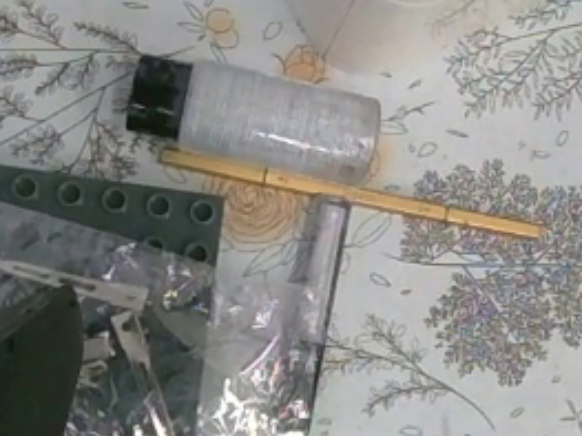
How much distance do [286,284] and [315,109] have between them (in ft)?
0.212

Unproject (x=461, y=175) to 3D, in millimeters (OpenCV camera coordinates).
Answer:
(70, -17, 386)

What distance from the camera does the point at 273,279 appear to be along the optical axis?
36.7 cm

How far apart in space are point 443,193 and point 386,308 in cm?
5.3

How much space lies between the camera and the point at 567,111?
397 mm

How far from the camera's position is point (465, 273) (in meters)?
0.379

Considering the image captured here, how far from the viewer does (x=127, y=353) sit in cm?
33.5

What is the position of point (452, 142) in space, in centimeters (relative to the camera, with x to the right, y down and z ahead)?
(6.7, -3.1, 38.7)

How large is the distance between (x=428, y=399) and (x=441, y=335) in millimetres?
25

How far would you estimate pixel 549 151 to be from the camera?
1.289ft

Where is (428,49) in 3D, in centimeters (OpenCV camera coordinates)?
(5.6, -6.8, 38.0)

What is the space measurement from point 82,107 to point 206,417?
127mm

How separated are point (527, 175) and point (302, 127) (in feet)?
0.344

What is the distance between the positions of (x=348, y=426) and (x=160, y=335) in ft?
0.269

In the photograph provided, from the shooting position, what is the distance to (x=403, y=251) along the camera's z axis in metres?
0.377

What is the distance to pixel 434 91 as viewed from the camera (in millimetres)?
390

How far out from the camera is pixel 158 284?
340 millimetres

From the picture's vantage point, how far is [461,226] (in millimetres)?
380
